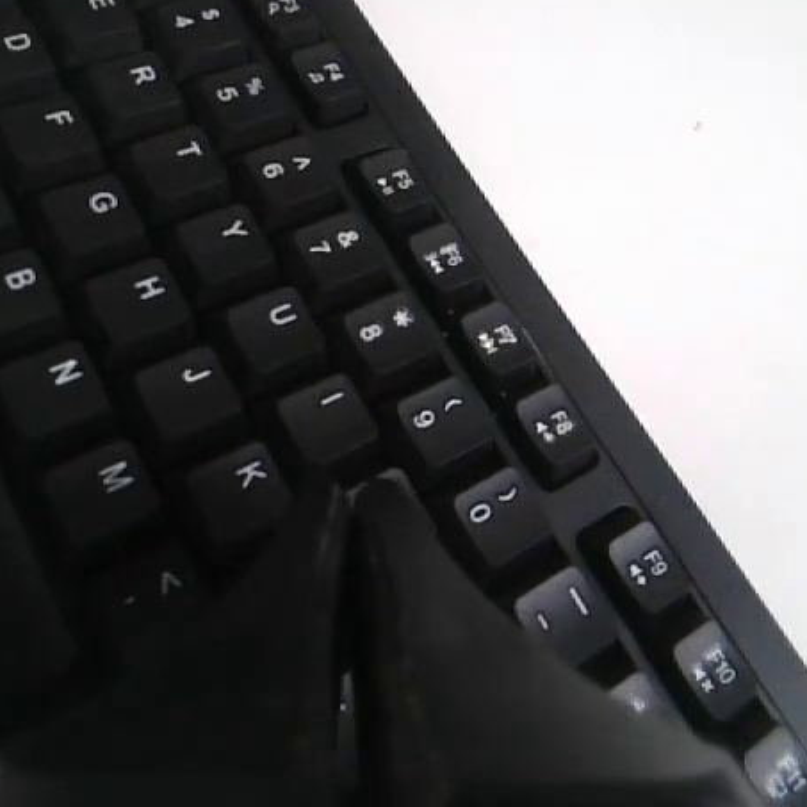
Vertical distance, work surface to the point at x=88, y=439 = 0.020 m
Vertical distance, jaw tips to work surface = 0.042 m
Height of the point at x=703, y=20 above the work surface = 0.000 m
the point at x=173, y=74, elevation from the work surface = 0.020 m
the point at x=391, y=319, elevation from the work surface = 0.024 m
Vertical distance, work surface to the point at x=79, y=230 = 0.022 m
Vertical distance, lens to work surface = 0.160 m
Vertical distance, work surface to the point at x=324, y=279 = 0.024 m
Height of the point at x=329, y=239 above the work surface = 0.023 m
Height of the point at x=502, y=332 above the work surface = 0.025 m
